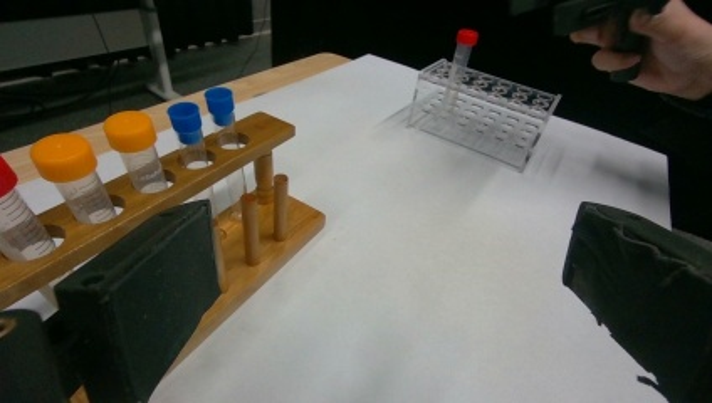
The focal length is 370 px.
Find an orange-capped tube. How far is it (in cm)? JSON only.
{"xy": [62, 155], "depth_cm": 14.8}
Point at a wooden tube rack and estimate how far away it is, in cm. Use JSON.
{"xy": [262, 131], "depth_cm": 25.9}
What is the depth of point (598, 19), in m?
0.295
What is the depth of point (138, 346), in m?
0.062
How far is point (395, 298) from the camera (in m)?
0.267
